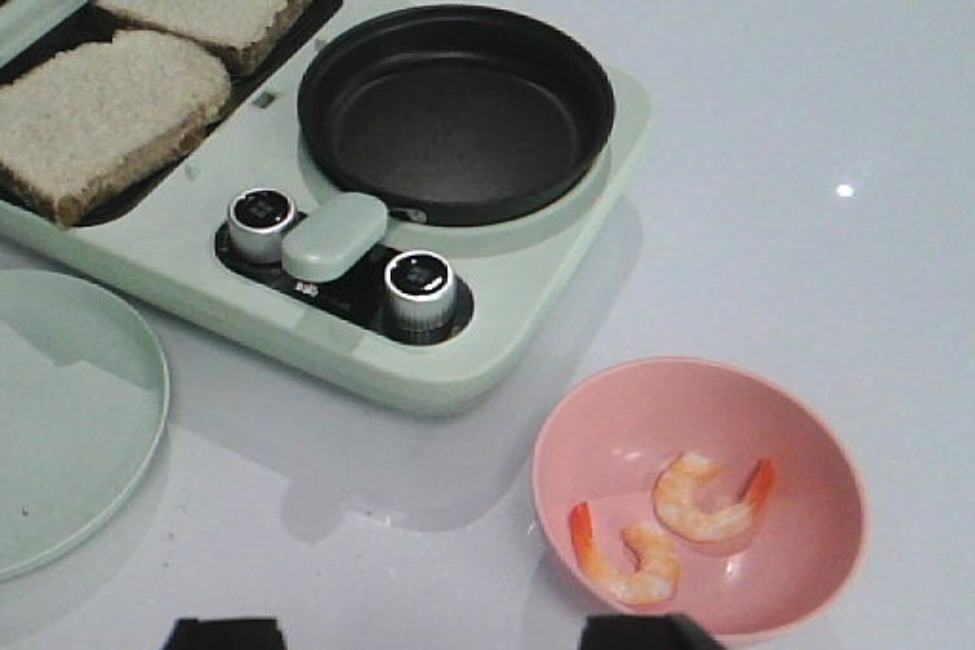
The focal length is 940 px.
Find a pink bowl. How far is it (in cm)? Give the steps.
Position in the image: (815, 553)
Endpoints: (535, 451), (863, 539)
Apparent size = sqrt((863 - 535)^2 + (539 - 451)^2) = 340 px
Actual size: about 13.2 cm
Distance = focal length * actual size / apparent size = 940 * 13.2 / 340 = 36.5 cm
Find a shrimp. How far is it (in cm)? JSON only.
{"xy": [673, 511], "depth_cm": 42.7}
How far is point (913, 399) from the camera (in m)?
0.483
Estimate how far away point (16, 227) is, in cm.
48.5
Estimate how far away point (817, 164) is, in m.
0.583
